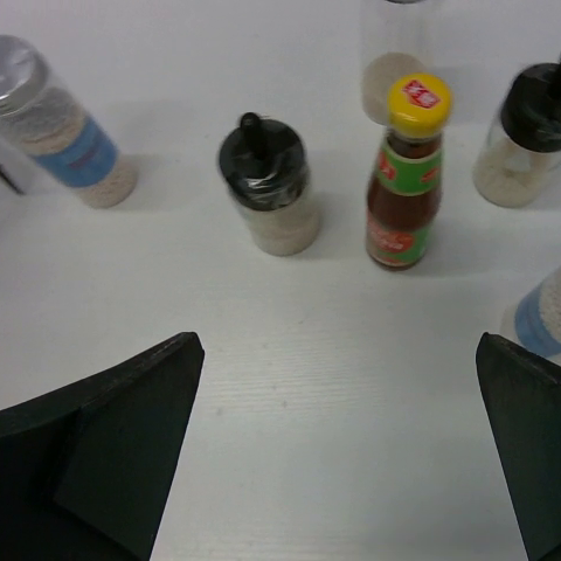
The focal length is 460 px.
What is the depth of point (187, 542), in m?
0.336
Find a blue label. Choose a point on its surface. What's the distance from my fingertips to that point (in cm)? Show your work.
Where the fingertips would meet: at (336, 343), depth ≈ 14.9 cm
Blue label: at (87, 160), depth ≈ 37.0 cm
Ahead = object depth - fingertip depth = 37.0 - 14.9 = 22.1 cm
Right of the fingertips ≈ -20.2 cm
Down from the fingertips ≈ -11.6 cm
Total distance = √(ahead² + right² + down²) = √(22.1² + (-20.2)² + (-11.6)²) = 32.1 cm
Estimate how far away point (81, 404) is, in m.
0.086
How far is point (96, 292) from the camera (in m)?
0.403
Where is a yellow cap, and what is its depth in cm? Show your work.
Pixel: (418, 99)
Opposite edges: (420, 74), (420, 137)
Size in pixels = 137 - 74 = 63 px
True size ≈ 3.2 cm
Depth = focal length · true size / size in pixels = 460 · 3.2 / 63 = 23.4 cm
